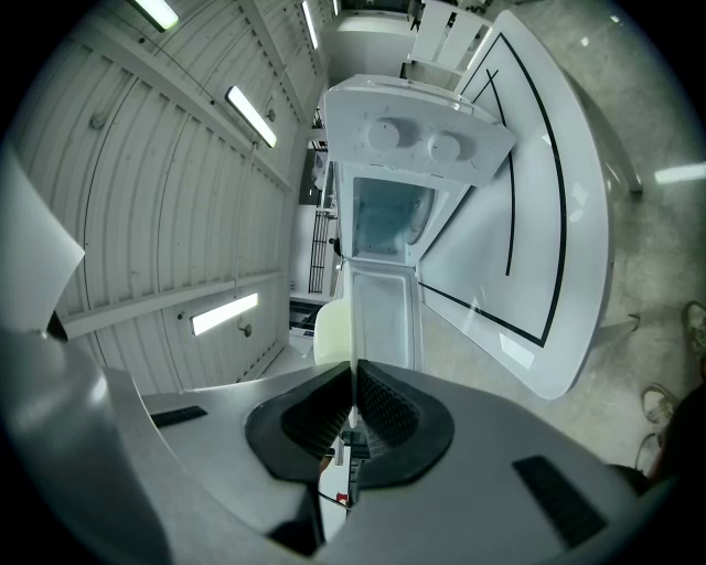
* **the microwave at pixel (415,137) to the spot at (364,249) straight line:** 1.2 feet
* **line length the spot at (300,135) to the spot at (277,179):** 4.6 feet
* **the microwave at pixel (415,137) or the spot at (277,179) farther away:** the spot at (277,179)
